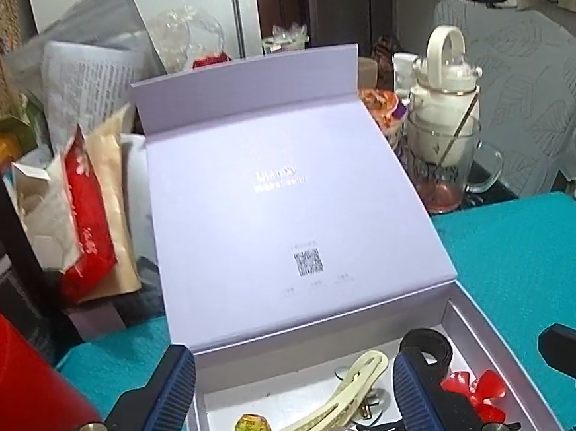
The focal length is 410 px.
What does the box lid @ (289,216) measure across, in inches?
roughly 8.6 inches
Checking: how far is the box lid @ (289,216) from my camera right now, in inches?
It's roughly 12.7 inches from the lens.
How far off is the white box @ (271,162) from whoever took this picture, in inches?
Close to 13.7 inches.
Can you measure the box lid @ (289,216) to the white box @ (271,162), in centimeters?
roughly 5.9 centimeters
